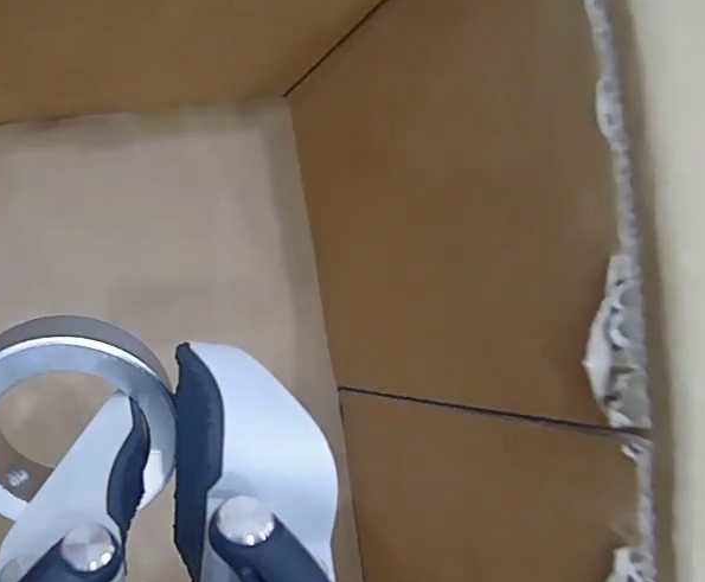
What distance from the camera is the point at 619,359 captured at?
16.6cm

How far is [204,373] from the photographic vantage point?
11.4cm

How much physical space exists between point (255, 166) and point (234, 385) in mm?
181

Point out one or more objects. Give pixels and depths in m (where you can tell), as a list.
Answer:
- box floor [58, 218]: 0.229 m
- silver metal ring [11, 392]

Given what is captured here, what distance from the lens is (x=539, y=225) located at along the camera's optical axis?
7.14 inches

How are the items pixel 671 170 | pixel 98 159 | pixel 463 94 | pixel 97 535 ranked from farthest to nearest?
pixel 98 159 → pixel 463 94 → pixel 671 170 → pixel 97 535

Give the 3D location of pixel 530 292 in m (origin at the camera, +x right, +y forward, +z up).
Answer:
(0.049, 0.187, -0.001)

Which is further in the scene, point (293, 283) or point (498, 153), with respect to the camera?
point (293, 283)

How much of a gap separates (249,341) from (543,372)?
134 millimetres

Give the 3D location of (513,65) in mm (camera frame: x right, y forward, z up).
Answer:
(41, 181, 60)

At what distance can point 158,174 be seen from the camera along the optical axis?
25.2cm

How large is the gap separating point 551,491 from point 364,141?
0.14 m

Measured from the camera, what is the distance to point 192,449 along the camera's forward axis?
0.10m

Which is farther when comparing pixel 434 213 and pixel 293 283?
pixel 293 283

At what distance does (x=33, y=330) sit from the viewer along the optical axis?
4.41 inches

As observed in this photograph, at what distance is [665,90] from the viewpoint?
6.29 inches

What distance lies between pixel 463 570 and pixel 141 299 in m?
0.17

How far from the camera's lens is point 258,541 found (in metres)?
0.08
